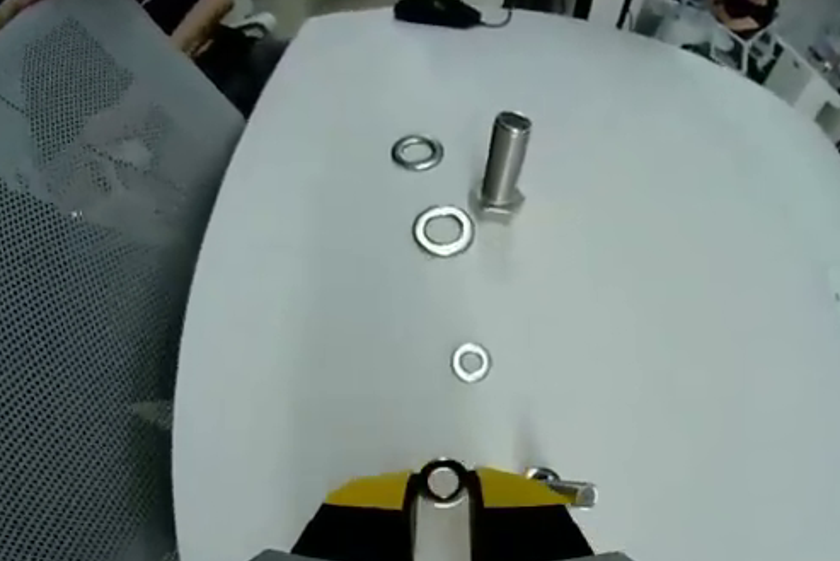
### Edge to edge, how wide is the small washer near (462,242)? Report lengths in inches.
roughly 1.4 inches

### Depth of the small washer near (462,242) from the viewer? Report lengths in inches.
It's 8.2 inches away.

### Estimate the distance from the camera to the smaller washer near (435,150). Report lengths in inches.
The camera is 9.4 inches from the smaller washer near (435,150).

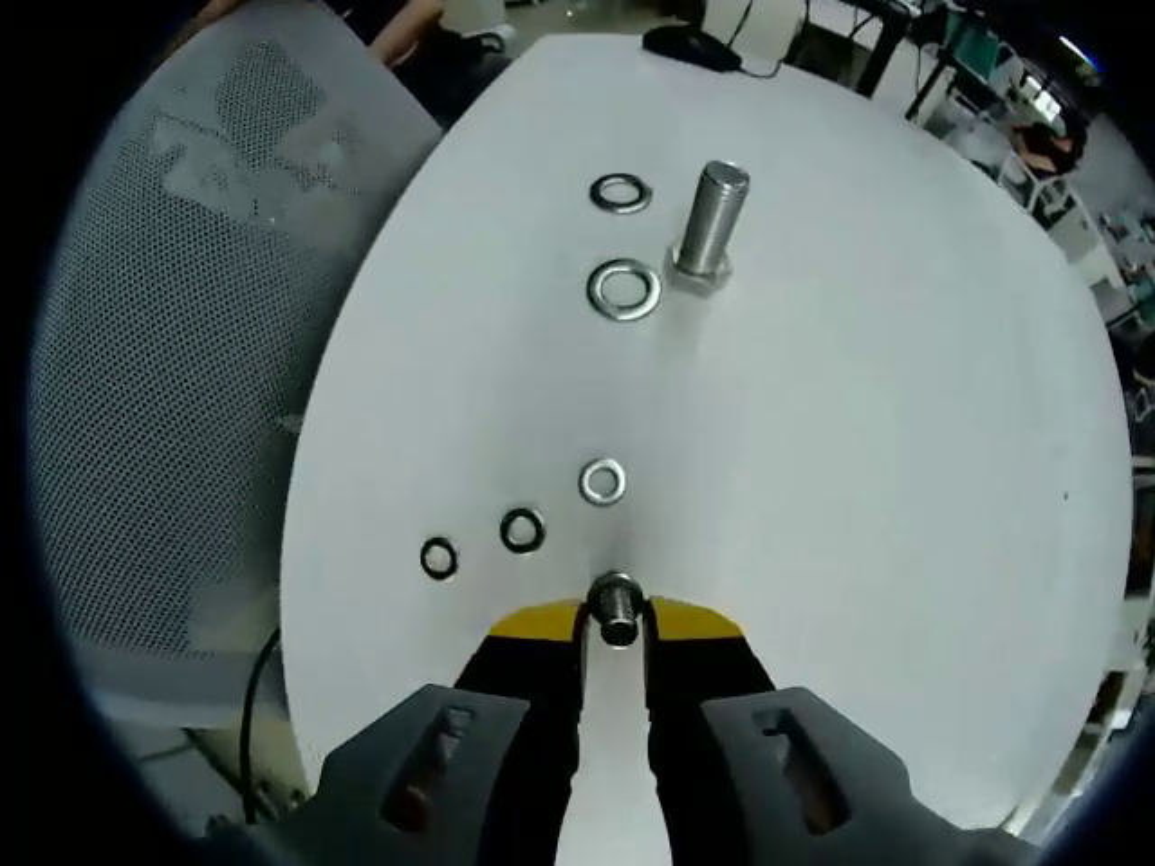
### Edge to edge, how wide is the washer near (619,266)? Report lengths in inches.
roughly 1.4 inches

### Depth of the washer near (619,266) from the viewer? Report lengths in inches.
It's 7.1 inches away.

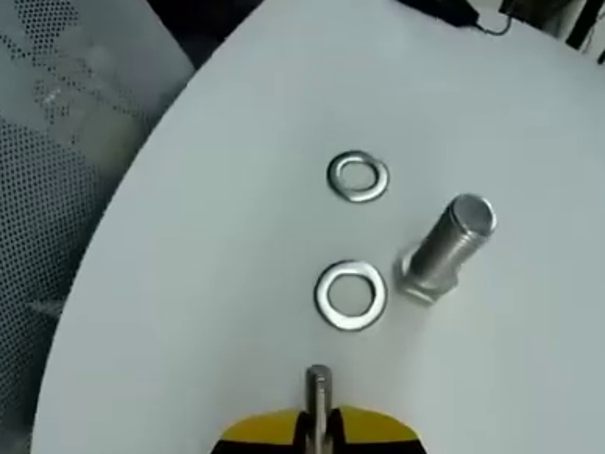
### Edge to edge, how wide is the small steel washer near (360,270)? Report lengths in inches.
roughly 1.4 inches

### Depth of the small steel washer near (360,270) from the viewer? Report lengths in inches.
It's 6.7 inches away.

